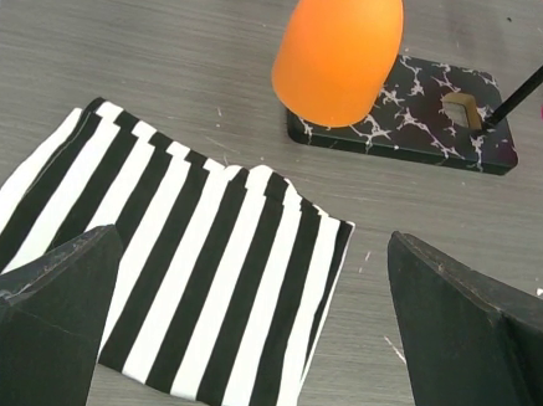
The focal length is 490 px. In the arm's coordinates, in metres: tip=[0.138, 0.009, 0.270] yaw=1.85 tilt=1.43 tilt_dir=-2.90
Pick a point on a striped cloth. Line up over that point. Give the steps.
Striped cloth: pixel (230, 267)
Where the gripper would land: (184, 375)
Offset right in the picture: about 0.032 m
Offset up in the picture: about 0.089 m
Picture right, in the arm's axes = (cos(yaw), sin(yaw)) = (cos(1.85), sin(1.85)) = (-0.276, 0.961)
Picture up, in the arm's axes = (-sin(yaw), cos(yaw)) = (-0.961, -0.276)
Move = offset right * picture right + offset up * picture up = 0.032 * (-0.276, 0.961) + 0.089 * (-0.961, -0.276) = (-0.094, 0.006) m
Target = tip + move = (0.138, 0.009) + (-0.094, 0.006) = (0.044, 0.015) m
Length of the move = sqrt((-0.094)^2 + 0.006^2) = 0.094 m
Lined up before the move (within 0.02 m)? 0.094 >= 0.02, so no
